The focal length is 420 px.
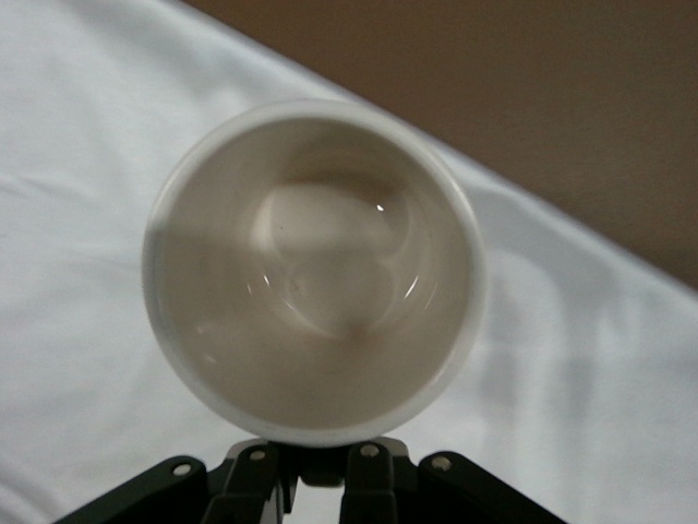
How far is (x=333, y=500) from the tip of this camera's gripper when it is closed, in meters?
0.12

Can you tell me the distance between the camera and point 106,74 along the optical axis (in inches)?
9.65

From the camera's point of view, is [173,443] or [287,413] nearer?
[287,413]

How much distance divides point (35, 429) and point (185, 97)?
226mm

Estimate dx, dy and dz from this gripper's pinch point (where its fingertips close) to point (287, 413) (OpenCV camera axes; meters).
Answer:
(-0.009, -0.014, -0.034)

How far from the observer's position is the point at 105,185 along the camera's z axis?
251mm

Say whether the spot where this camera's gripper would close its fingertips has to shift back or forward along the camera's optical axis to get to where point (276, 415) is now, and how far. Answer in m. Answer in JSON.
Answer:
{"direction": "back", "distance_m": 0.037}

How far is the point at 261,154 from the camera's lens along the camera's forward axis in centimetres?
14.1

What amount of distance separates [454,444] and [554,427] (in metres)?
0.06

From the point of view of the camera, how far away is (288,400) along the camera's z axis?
136 millimetres

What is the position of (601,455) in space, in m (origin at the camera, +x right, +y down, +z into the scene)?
(0.144, 0.111, 0.241)

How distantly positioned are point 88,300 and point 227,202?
0.17 m

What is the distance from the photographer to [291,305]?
185mm

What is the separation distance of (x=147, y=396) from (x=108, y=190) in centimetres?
12.8

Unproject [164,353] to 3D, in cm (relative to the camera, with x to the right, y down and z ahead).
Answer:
(-5.4, 2.6, 12.1)

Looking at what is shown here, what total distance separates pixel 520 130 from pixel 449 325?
124 mm

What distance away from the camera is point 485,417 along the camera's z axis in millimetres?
245

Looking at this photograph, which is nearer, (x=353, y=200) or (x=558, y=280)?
(x=353, y=200)

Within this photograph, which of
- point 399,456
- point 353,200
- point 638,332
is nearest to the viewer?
point 399,456

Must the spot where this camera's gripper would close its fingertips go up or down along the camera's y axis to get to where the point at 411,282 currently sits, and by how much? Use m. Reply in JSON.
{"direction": "up", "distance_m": 0.052}

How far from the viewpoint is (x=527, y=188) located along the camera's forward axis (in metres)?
0.24

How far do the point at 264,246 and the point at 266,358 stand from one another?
0.05 m

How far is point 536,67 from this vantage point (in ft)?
0.76

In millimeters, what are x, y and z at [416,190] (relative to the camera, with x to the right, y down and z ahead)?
(27, -31, 180)

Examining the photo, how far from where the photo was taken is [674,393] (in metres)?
0.23

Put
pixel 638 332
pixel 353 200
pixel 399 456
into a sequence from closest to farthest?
pixel 399 456, pixel 353 200, pixel 638 332
